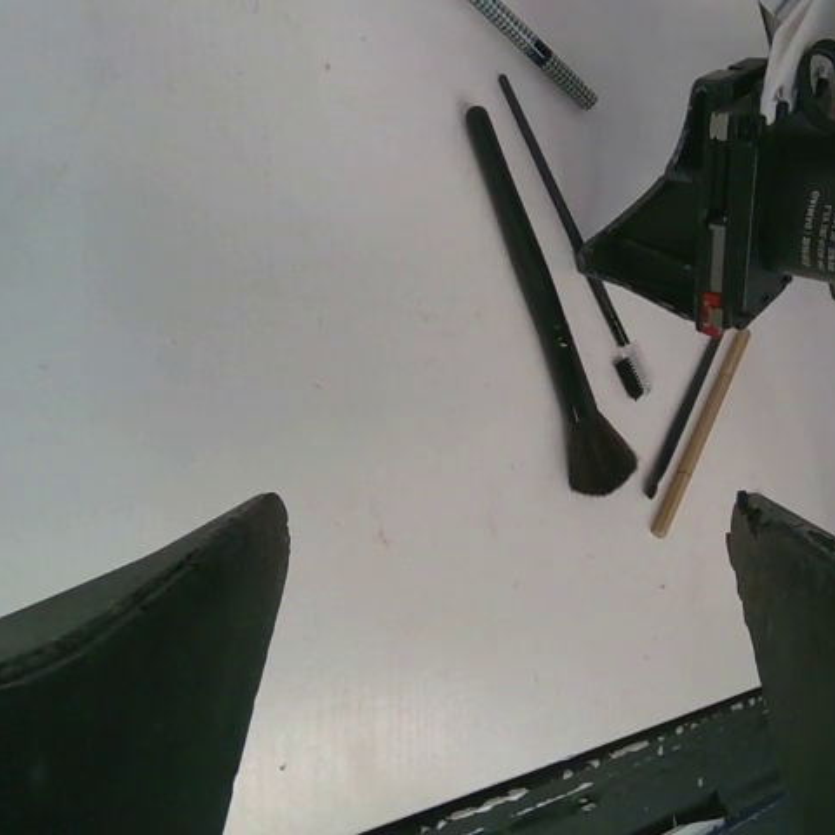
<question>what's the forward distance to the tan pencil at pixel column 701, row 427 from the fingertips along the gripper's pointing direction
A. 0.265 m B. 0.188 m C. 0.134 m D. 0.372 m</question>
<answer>B</answer>
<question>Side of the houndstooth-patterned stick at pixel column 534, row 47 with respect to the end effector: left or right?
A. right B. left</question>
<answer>A</answer>
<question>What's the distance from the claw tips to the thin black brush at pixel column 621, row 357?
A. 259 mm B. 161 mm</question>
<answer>A</answer>
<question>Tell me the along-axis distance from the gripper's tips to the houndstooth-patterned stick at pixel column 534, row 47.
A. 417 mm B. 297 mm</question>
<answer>B</answer>
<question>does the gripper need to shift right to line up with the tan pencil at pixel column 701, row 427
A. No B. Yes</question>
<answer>B</answer>
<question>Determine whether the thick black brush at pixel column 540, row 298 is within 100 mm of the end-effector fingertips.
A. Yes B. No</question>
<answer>B</answer>
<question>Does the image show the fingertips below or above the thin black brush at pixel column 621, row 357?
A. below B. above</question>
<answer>A</answer>
